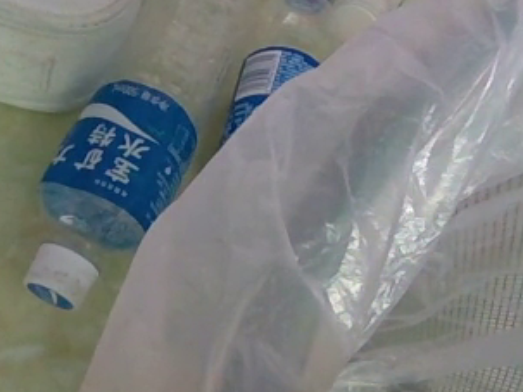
(1) In image coordinates where y increases downward, which object has the smaller y value: the cap at (61, 275) or the blue-labelled bottle at (121, 161)?
1. the cap
2. the blue-labelled bottle
Solution: 2.
(2) For the longest reach from an image edge to the bag at (501, 206), should the arm enter from the right or left edge?
1. left
2. right
Solution: 1.
(3) Scanned at equal distance, which of the cap at (61, 275) or the blue-labelled bottle at (121, 161) would fill more pixels of a time-of-flight sensor's image?
1. the blue-labelled bottle
2. the cap
Solution: 1.
(4) For someone behind the camera facing the same way, is the cap at (61, 275) on their left-hand side?
1. yes
2. no
Solution: 1.
(5) If you stood opposite the camera facing the lens, which side is the cap at (61, 275) on, left or right?
1. right
2. left
Solution: 1.
(6) If the cap at (61, 275) were tagged 'large' and the blue-labelled bottle at (121, 161) tagged 'small', would the tags be wrong?
1. no
2. yes
Solution: 2.
